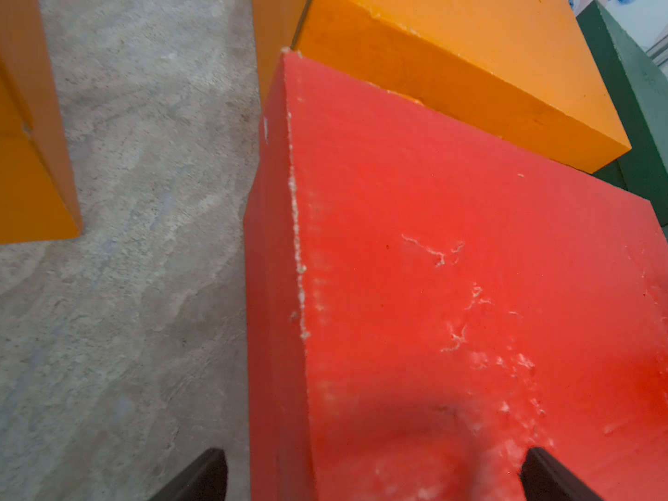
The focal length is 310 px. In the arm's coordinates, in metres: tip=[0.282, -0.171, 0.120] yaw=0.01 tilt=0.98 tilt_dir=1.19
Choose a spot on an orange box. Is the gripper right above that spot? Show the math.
Orange box: at (8, 199)
Going straight down, the gripper lands at: (377, 459)
Offset right in the picture ≈ -0.130 m
Offset up in the picture ≈ 0.087 m
Picture right, in the arm's axes = (cos(yaw), sin(yaw)) = (cos(0.01), sin(0.01)) = (1.000, 0.010)
Picture up, in the arm's axes = (-sin(yaw), cos(yaw)) = (-0.010, 1.000)
Move = offset right × picture right + offset up × picture up = -0.130 × (1.000, 0.010) + 0.087 × (-0.010, 1.000) = (-0.131, 0.086) m
New position = tip + move = (0.282, -0.171) + (-0.131, 0.086) = (0.151, -0.085) m
Length of the move = √((-0.131)² + 0.086²) = 0.157 m
Lined up (within 0.02 m)? 0.157 ≥ 0.02, so no
